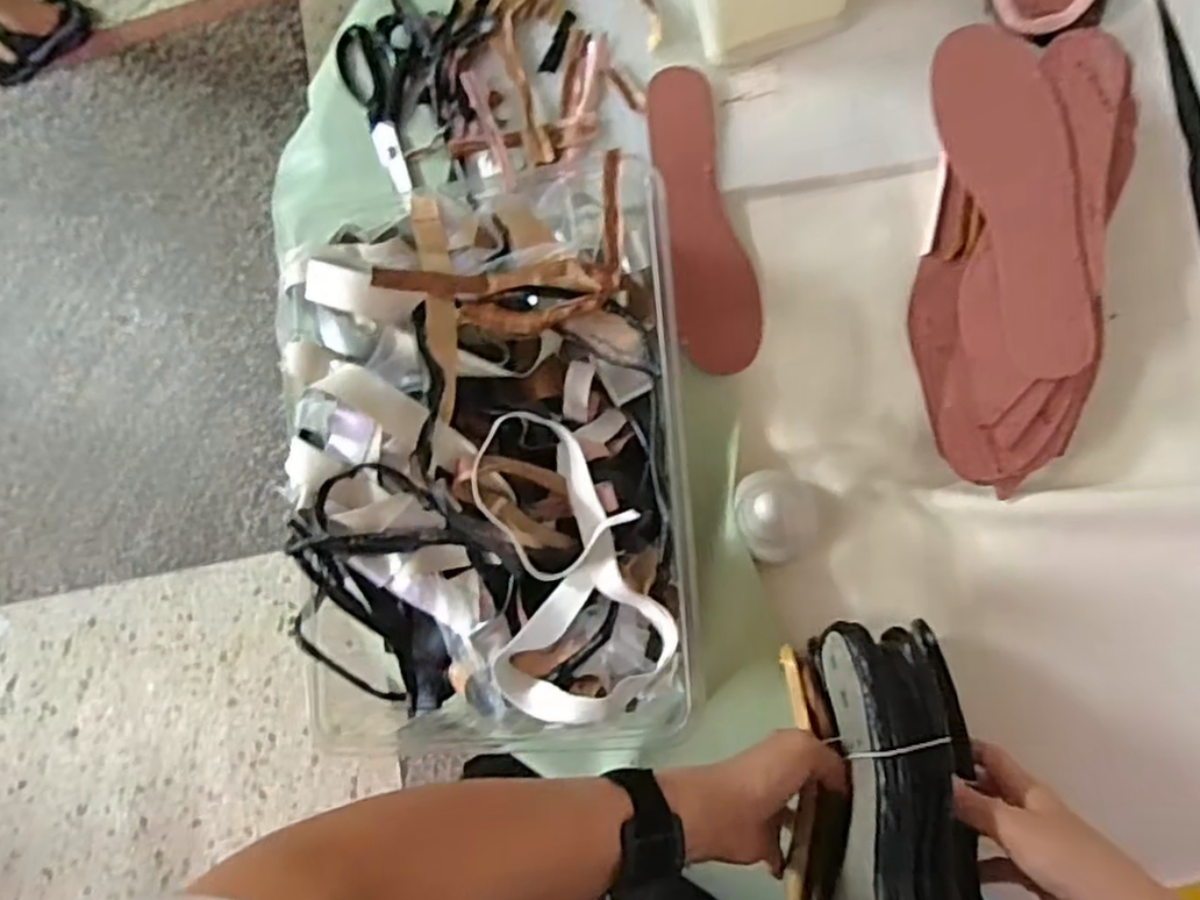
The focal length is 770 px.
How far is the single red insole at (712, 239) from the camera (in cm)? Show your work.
Opposite edges: (681, 65), (728, 375)
Physical span ≈ 24.1 cm
Apparent span = √((728 − 681)² + (375 − 65)²) = 314 px
Depth = focal length × physical span / apparent span = 770 × 24.1 / 314 = 59.1 cm
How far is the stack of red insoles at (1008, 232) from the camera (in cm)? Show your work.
Opposite edges: (1052, 39), (1008, 496)
Physical span ≈ 31.0 cm
Apparent span = √((1052 − 1008)² + (496 − 39)²) = 459 px
Depth = focal length × physical span / apparent span = 770 × 31.0 / 459 = 52.0 cm
